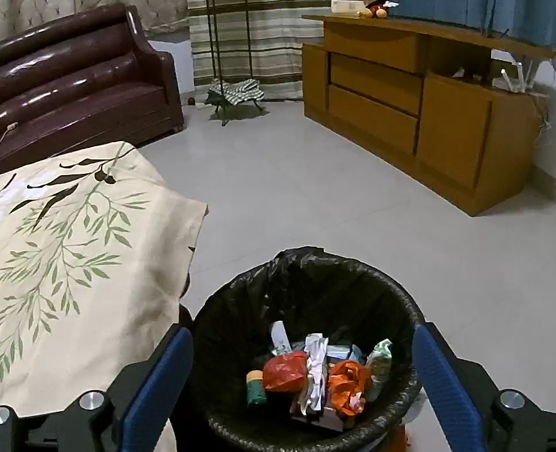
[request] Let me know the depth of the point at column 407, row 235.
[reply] 120.4 centimeters or so.
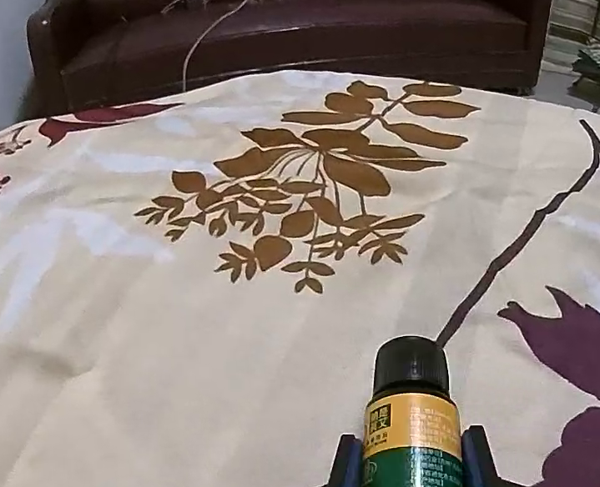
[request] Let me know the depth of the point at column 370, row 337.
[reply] 17.2 centimeters or so.
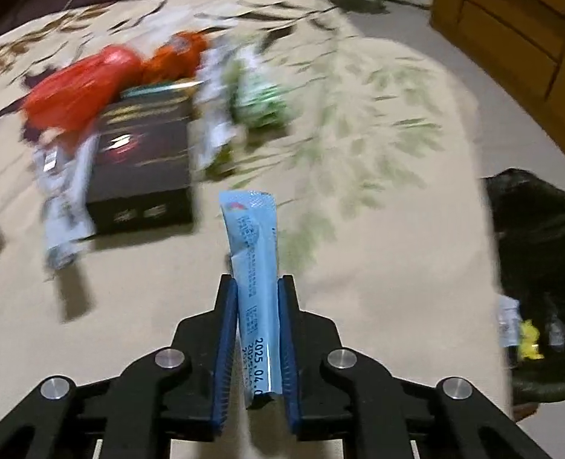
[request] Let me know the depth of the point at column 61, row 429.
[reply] 5.4 centimeters or so.
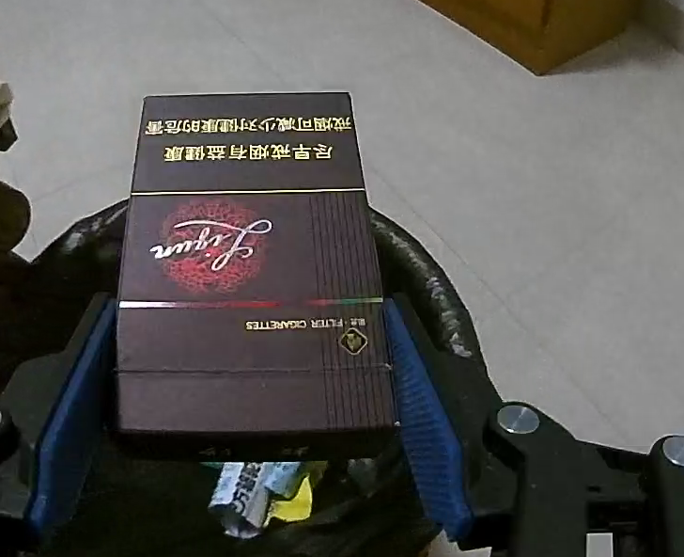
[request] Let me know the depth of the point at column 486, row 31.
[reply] 126.8 centimeters or so.
